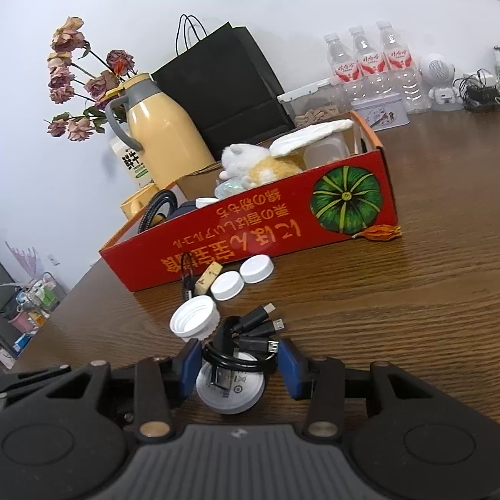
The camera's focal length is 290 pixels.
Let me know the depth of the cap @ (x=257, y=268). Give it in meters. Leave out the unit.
0.247
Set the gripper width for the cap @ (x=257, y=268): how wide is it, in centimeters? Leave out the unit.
3.0
